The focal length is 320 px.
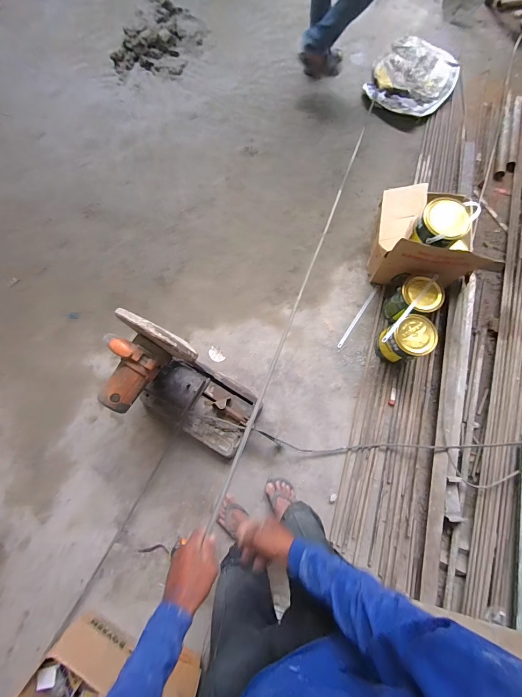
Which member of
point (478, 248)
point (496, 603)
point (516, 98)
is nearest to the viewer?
point (496, 603)

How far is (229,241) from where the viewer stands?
59.77 inches

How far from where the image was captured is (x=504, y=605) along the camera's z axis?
3.953 ft

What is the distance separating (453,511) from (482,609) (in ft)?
1.17

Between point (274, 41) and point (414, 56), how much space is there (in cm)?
82.6

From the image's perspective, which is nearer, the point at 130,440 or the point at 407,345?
the point at 407,345

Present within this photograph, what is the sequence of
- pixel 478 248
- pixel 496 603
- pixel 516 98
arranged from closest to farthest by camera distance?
pixel 496 603, pixel 478 248, pixel 516 98

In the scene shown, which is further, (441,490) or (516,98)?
(516,98)

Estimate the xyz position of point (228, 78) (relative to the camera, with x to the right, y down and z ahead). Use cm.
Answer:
(-18.9, -154.4, 179.6)

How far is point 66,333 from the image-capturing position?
4.691 feet

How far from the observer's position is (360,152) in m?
1.71

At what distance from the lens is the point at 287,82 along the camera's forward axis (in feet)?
5.85

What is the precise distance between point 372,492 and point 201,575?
1.02m

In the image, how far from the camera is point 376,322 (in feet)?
4.83

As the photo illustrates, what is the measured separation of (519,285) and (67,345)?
2100mm

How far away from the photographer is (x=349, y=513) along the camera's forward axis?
130.6cm

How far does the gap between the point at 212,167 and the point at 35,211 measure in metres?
0.90

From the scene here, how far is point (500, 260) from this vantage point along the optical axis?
5.165 feet

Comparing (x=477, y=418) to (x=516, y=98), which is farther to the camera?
(x=516, y=98)

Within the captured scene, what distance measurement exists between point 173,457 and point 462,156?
2.09m

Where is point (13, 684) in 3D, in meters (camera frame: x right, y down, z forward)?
(-0.904, 1.226, 1.173)

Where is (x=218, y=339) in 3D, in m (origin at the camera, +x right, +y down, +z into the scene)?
(-0.192, -0.039, 1.432)

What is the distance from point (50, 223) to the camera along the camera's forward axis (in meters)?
1.53
